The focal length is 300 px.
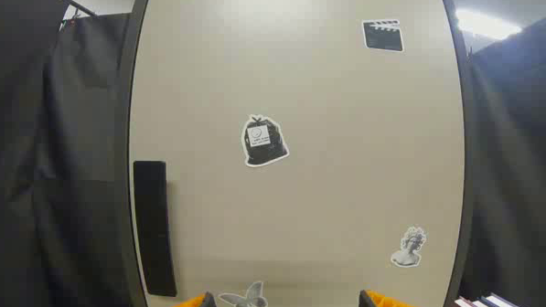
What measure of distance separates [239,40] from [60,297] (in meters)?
1.07

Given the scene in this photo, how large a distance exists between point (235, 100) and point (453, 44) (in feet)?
0.86

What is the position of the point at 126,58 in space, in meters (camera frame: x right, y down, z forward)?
(-0.159, -0.120, 0.283)

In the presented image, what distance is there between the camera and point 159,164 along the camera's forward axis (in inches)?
10.29

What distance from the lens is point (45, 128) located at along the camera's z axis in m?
0.88

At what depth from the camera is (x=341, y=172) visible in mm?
280

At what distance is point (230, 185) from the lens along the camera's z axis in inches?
10.96

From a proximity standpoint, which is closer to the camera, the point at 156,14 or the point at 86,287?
the point at 156,14

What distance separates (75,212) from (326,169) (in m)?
0.90

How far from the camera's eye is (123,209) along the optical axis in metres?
0.27

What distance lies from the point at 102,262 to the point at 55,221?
0.25 m

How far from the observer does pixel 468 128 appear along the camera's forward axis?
11.04 inches

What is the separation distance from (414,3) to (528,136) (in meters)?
0.76

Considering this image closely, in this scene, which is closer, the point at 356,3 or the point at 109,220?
the point at 356,3

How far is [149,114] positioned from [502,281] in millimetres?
1044

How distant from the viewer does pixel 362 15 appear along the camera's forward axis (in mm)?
286

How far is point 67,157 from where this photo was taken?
865 millimetres

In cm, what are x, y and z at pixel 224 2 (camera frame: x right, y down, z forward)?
(-5.5, -18.9, 28.5)

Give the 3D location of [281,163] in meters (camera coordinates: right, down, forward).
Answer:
(0.008, 0.010, 0.280)

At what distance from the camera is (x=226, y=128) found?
0.28 m

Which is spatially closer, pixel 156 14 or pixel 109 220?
pixel 156 14
